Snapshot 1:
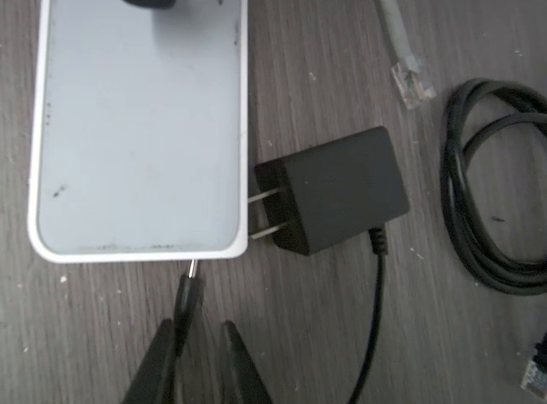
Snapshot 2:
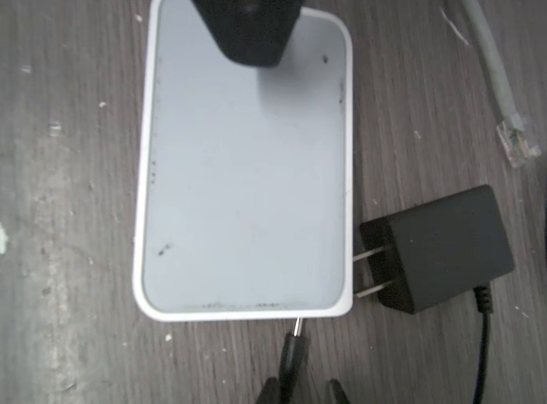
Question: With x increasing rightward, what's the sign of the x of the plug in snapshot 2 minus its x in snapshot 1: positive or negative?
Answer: positive

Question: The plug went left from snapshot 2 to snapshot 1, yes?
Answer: yes

